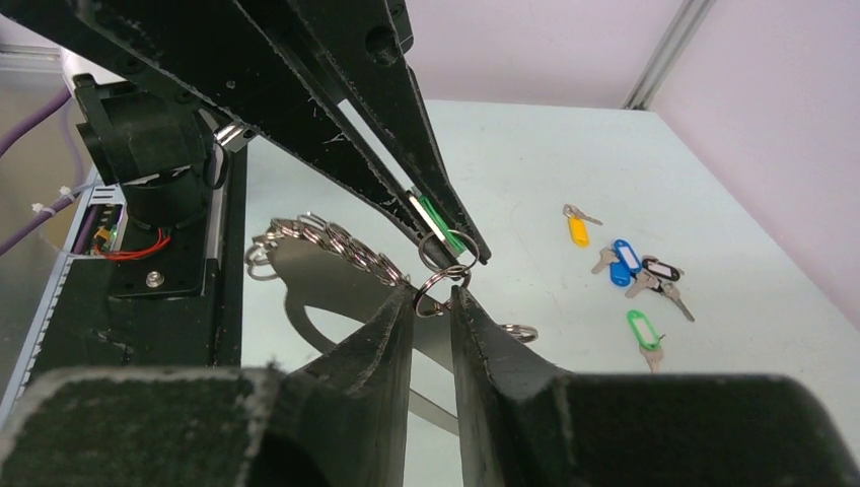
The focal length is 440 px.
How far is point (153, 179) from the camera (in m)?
0.36
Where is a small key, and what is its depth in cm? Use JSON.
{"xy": [670, 291], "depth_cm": 50.1}
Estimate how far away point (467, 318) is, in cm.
11.0
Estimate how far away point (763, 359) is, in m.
0.47
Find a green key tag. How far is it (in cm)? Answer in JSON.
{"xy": [649, 339], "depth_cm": 45.2}
